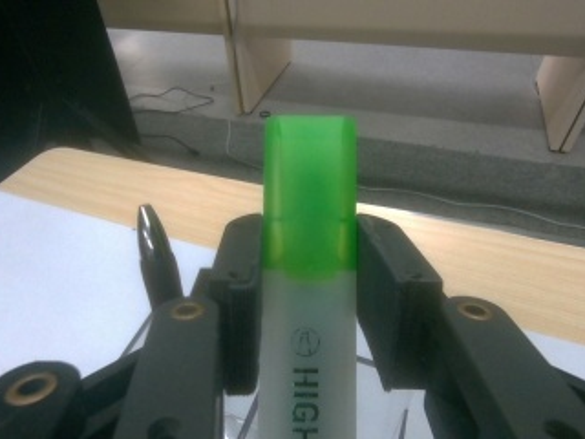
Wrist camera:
In this picture, how far from the camera is the green-capped highlighter seen at (308, 275)?
A: 8.0cm
B: 4.9cm
=> A
In this picture, how far from the camera is point (509, 267)?
A: 102.7cm
B: 29.3cm
C: 54.8cm
=> B
In this picture, how far from the camera is point (490, 156)?
A: 75.9cm
B: 40.2cm
C: 21.3cm
D: 143.4cm
=> D
In this picture, how far from the camera is the black pen seen at (159, 249)?
A: 6.2cm
B: 11.8cm
=> B
In this picture, how far from the camera is point (558, 30)?
A: 30.2cm
B: 14.9cm
C: 61.2cm
D: 124.1cm
=> D
In this picture, how far from the camera is point (463, 202)?
A: 138.0cm
B: 77.5cm
=> A
Find the distance between point (55, 132) and the camera.
A: 119.9cm
B: 78.9cm
=> A
Please tell me the depth of point (313, 96) as seen from the camera.
A: 99.2cm
B: 178.9cm
=> B
